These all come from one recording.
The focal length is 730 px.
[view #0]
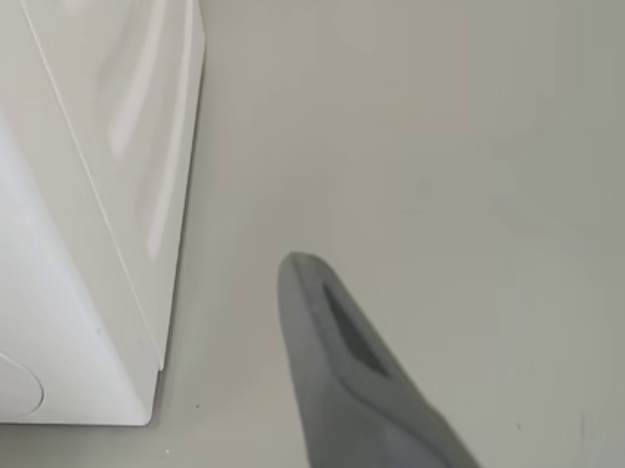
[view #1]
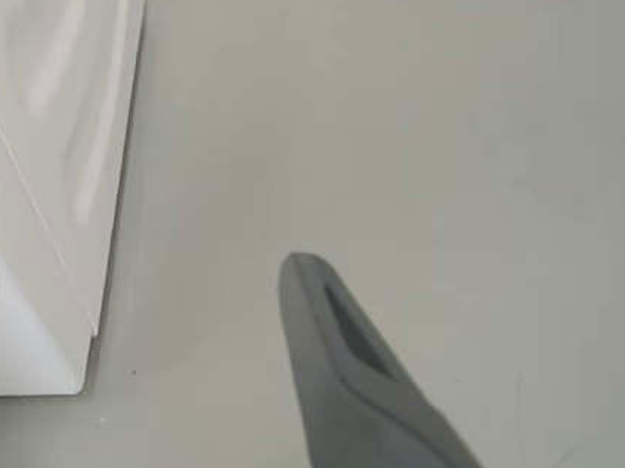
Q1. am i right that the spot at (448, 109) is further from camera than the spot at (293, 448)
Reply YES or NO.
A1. YES

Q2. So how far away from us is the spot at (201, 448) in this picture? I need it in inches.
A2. The camera sees the spot at (201, 448) at a depth of 15.6 in.

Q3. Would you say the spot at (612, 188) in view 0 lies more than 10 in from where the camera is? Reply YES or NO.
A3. YES

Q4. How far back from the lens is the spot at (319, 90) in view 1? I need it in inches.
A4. The distance between the lens and the spot at (319, 90) in view 1 is 22.4 in.

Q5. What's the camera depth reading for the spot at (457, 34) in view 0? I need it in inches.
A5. The estimated depth of the spot at (457, 34) in view 0 from the camera is 26.6 in.

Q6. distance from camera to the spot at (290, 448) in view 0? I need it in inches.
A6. In camera coordinates, the spot at (290, 448) in view 0 has a depth of 16.9 in.

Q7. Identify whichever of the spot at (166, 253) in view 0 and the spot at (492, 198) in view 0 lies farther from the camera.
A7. Of the spot at (166, 253) in view 0 and the spot at (492, 198) in view 0, the more distant from the viewpoint is the spot at (492, 198) in view 0.

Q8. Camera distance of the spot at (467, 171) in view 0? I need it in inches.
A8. The distance between the lens and the spot at (467, 171) in view 0 is 22.1 in.

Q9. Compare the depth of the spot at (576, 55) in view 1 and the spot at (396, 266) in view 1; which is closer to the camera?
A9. Of the spot at (576, 55) in view 1 and the spot at (396, 266) in view 1, the lower depth value goes to the spot at (396, 266) in view 1.

